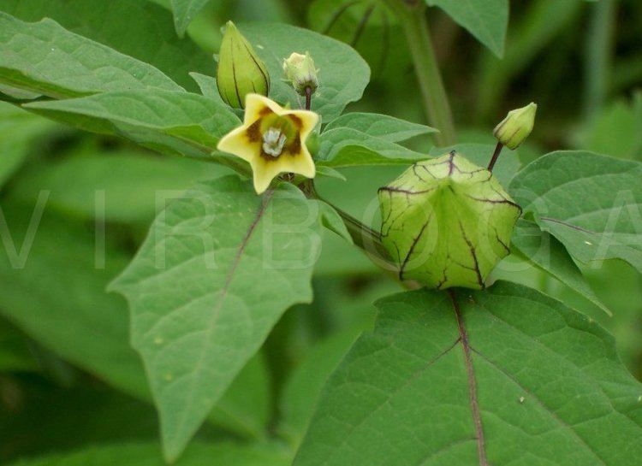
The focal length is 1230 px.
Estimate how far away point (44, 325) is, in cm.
31.0
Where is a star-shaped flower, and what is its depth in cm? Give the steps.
Position in the image: (271, 140)
Edges: (240, 126), (313, 162)
Apparent size = √((313 − 240)² + (162 − 126)²) = 81 px
Real size ≈ 1.4 cm
Depth = focal length × real size ÷ apparent size = 1230 × 1.4 ÷ 81 = 21.3 cm
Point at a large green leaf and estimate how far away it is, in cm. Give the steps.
Position in the image: (215, 291)
Edges: (166, 456), (269, 191)
Apparent size = √((269 − 166)² + (456 − 191)²) = 284 px
Real size ≈ 4.4 cm
Depth = focal length × real size ÷ apparent size = 1230 × 4.4 ÷ 284 = 19.1 cm
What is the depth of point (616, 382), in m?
0.217
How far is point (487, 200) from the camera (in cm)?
21.2
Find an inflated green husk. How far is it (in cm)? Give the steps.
Position in the image: (446, 221)
Edges: (379, 196), (508, 245)
Apparent size = √((508 − 379)² + (245 − 196)²) = 138 px
Real size ≈ 2.4 cm
Depth = focal length × real size ÷ apparent size = 1230 × 2.4 ÷ 138 = 21.4 cm
